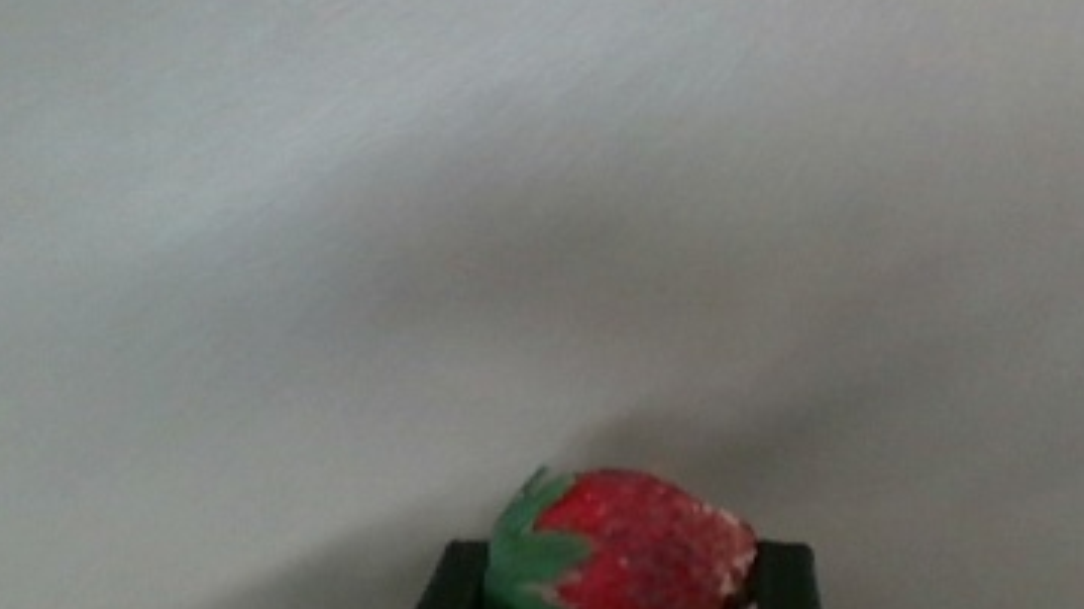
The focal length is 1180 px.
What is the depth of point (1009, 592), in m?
0.191
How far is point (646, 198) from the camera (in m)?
0.185
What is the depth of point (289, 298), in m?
0.179
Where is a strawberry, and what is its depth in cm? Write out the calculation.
Position in the image: (616, 577)
Edge pixels: (485, 605), (746, 605)
Span in pixels = 746 - 485 = 261 px
True span ≈ 3.2 cm
Depth = focal length × true span / span in pixels = 1180 × 3.2 / 261 = 14.5 cm
